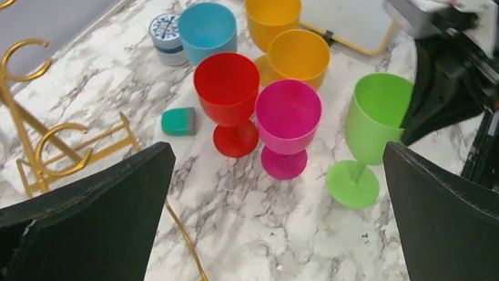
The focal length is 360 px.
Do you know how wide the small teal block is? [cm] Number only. 5.4
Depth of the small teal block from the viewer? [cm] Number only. 57.5
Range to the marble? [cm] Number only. 50.9
